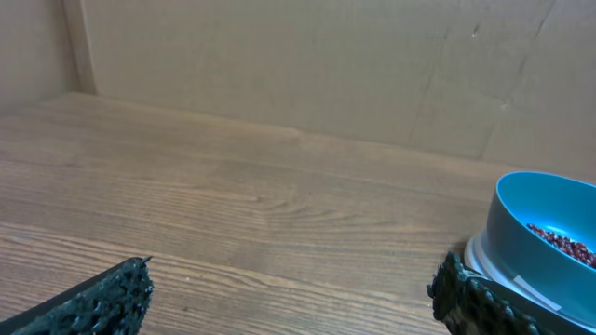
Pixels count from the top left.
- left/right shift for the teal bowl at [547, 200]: 11.1 inches to the right
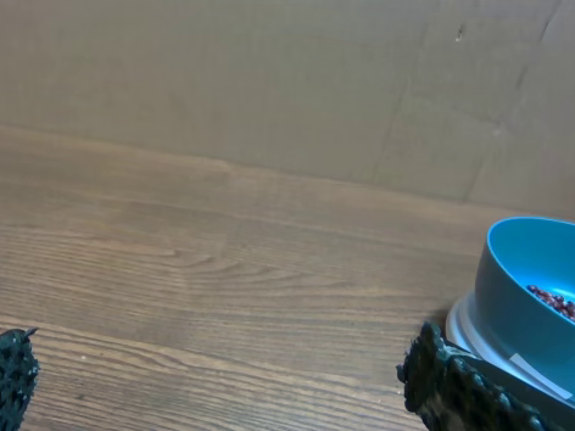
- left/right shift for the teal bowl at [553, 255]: 11.1 inches to the right
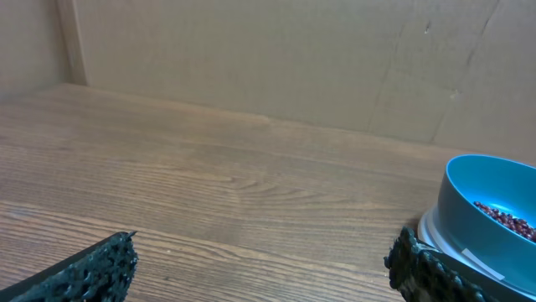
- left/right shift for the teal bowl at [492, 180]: 11.1 inches to the right
